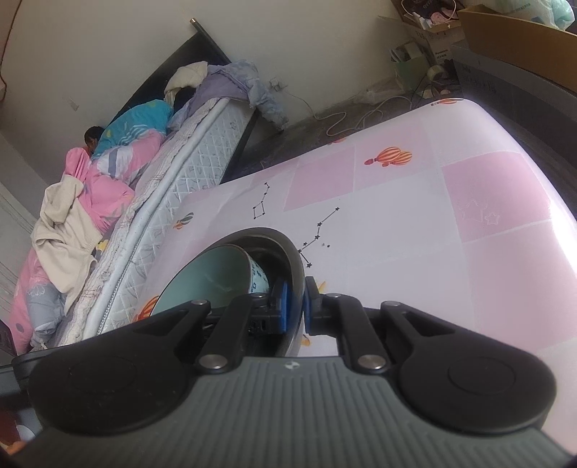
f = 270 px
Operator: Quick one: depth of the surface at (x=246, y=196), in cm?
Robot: 44.0 cm
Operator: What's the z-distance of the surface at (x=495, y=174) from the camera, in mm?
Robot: 200 mm
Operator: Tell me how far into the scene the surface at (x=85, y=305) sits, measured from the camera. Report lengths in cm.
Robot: 50.3 cm
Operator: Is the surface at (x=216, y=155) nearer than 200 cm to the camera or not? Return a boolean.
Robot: true
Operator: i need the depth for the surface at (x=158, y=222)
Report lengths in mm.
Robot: 788 mm
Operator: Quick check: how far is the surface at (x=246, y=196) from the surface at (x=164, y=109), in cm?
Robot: 127.5 cm
